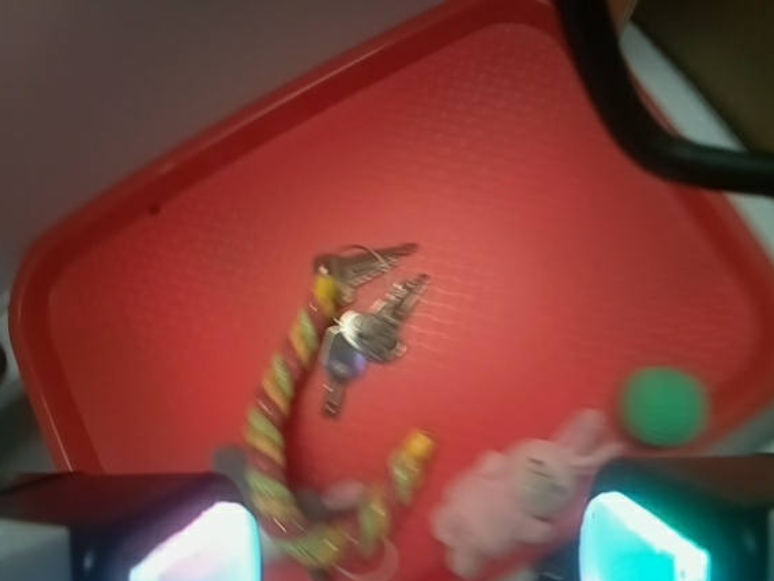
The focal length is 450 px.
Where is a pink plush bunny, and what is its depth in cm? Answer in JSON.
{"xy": [502, 503], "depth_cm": 21.9}
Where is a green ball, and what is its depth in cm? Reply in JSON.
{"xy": [665, 403], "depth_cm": 21.9}
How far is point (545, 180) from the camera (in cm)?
26.7
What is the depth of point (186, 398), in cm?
26.3
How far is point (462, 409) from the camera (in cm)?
25.0
